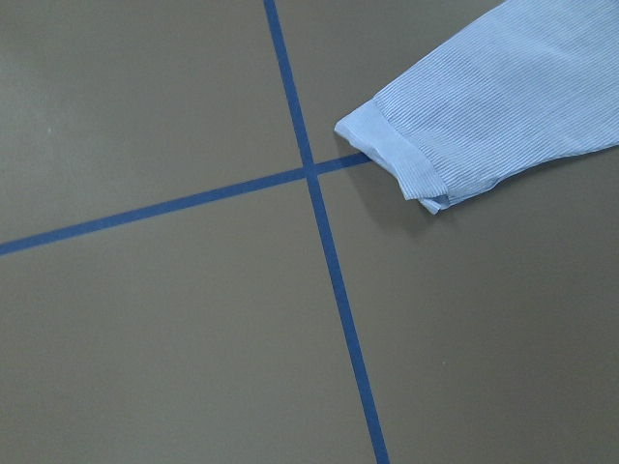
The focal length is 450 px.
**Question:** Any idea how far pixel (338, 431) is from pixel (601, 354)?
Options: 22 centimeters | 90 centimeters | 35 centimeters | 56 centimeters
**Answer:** 22 centimeters

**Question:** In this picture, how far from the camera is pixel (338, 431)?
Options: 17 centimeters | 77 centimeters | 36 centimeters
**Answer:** 36 centimeters

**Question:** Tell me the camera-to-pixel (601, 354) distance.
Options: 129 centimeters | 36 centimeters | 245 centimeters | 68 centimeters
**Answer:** 36 centimeters

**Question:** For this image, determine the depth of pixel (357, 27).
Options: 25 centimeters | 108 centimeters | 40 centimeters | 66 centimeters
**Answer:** 40 centimeters

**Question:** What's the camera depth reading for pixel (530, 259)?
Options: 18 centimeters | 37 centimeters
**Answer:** 37 centimeters

